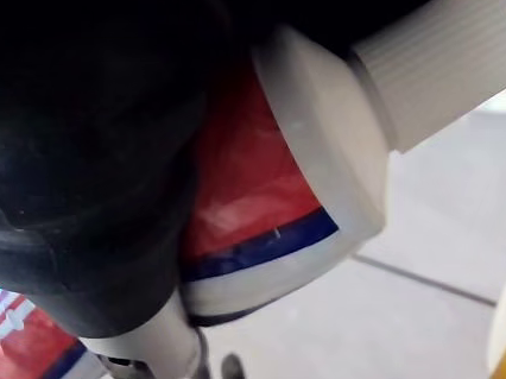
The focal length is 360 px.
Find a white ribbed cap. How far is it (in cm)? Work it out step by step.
Pixel: (463, 46)
Endpoints: (419, 10), (474, 105)
Apparent size = √((474 − 419)² + (105 − 10)²) = 110 px
Real size ≈ 2.2 cm
Depth = focal length × real size / apparent size = 360 × 2.2 / 110 = 7.2 cm
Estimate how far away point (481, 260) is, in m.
0.44
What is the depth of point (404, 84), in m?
0.07
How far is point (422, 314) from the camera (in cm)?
52.7
